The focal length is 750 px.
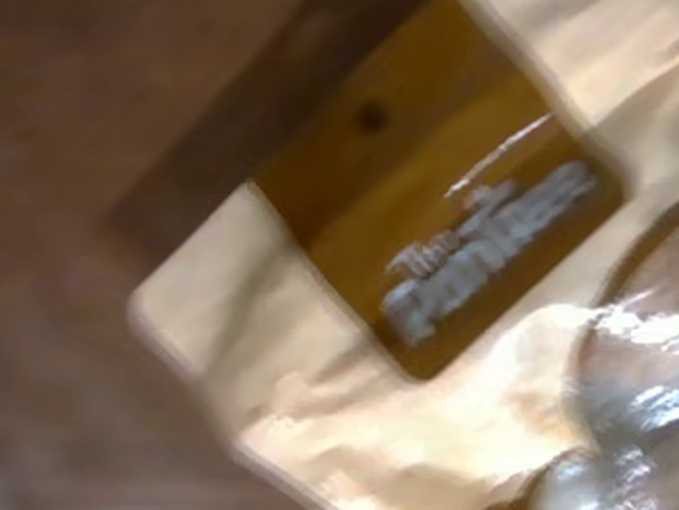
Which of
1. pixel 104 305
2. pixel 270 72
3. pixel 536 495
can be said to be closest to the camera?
pixel 536 495

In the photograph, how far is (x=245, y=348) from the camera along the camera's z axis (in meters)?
0.18

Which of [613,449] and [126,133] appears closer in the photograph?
[613,449]

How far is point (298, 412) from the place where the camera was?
18.1 centimetres

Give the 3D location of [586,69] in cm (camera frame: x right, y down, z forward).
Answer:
(5.6, -4.2, 16.5)

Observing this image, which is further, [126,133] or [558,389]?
[126,133]

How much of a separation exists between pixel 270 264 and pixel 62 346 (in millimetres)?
82

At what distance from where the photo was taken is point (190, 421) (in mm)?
227

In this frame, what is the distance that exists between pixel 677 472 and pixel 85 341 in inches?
6.63

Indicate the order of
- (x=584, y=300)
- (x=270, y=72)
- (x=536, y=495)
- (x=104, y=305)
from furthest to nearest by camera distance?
1. (x=104, y=305)
2. (x=270, y=72)
3. (x=536, y=495)
4. (x=584, y=300)

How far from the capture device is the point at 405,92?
0.17 m

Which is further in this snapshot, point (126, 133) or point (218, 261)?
point (126, 133)

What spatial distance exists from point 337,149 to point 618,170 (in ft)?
0.21

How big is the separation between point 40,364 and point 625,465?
0.17 metres

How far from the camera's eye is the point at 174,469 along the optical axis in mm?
231

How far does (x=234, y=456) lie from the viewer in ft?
0.74

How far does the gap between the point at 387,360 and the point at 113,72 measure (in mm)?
107

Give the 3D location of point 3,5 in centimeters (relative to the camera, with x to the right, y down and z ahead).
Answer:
(-8.4, -6.4, 21.5)

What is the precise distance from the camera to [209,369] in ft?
0.63

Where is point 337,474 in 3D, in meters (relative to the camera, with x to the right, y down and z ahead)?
(0.000, 0.055, 0.185)

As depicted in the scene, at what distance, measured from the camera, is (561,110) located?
0.16m

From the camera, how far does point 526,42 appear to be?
0.17m

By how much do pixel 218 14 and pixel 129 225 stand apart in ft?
0.20
